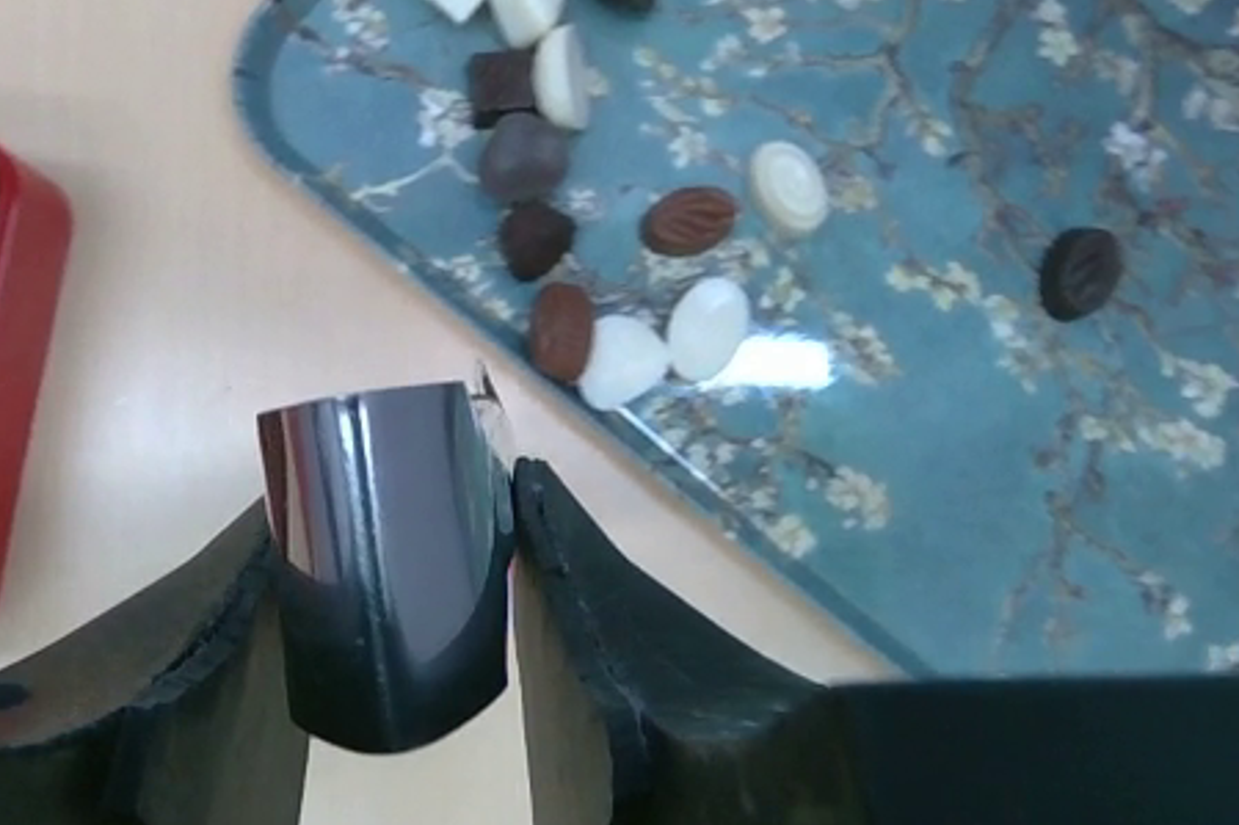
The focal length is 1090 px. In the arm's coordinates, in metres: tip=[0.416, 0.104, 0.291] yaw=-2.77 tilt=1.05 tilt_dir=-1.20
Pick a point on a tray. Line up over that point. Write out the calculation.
Tray: at (1005, 343)
Where the gripper would land: (420, 490)
Error right in the image ≈ 0.210 m
Error up in the image ≈ 0.064 m
Image right, in the arm's axes = (cos(yaw), sin(yaw)) = (cos(-2.77), sin(-2.77)) = (-0.932, -0.363)
Image up, in the arm's axes = (-sin(yaw), cos(yaw)) = (0.363, -0.932)
Move = error right × image right + error up × image up = 0.210 × (-0.932, -0.363) + 0.064 × (0.363, -0.932) = (-0.172, -0.136) m
New position = tip + move = (0.416, 0.104) + (-0.172, -0.136) = (0.244, -0.032) m
Distance to move = √((-0.172)² + (-0.136)²) = 0.219 m
Lined up to begin with (within 0.02 m)? 0.219 ≥ 0.02, so no
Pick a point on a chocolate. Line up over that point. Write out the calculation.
Chocolate: at (531, 158)
Where the gripper would land: (420, 490)
Error right in the image ≈ 0.030 m
Error up in the image ≈ 0.128 m
Image right, in the arm's axes = (cos(yaw), sin(yaw)) = (cos(-2.77), sin(-2.77)) = (-0.932, -0.363)
Image up, in the arm's axes = (-sin(yaw), cos(yaw)) = (0.363, -0.932)
Move = error right × image right + error up × image up = 0.030 × (-0.932, -0.363) + 0.128 × (0.363, -0.932) = (0.019, -0.130) m
New position = tip + move = (0.416, 0.104) + (0.019, -0.130) = (0.435, -0.026) m
Distance to move = √(0.019² + (-0.130)²) = 0.131 m
Lined up to begin with (within 0.02 m)? 0.131 ≥ 0.02, so no
